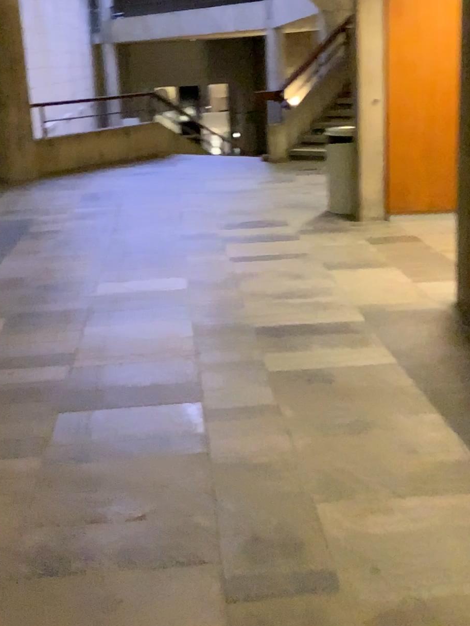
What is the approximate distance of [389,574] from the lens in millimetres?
2264

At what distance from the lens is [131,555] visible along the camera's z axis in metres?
2.39

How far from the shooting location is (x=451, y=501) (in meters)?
2.59

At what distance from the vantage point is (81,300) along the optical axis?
476 centimetres

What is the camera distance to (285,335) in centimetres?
410

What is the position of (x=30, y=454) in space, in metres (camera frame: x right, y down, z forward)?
(-0.73, 0.51, 2.99)

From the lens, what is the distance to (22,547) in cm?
244

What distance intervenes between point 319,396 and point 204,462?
26.7 inches

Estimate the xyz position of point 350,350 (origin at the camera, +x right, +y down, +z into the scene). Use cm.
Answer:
(54, 17, 385)

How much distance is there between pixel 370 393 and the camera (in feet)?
11.1

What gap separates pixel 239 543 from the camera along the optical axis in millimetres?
2426

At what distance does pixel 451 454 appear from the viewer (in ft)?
9.38

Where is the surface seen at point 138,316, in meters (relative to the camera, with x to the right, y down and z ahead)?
(-0.52, 0.02, 4.47)
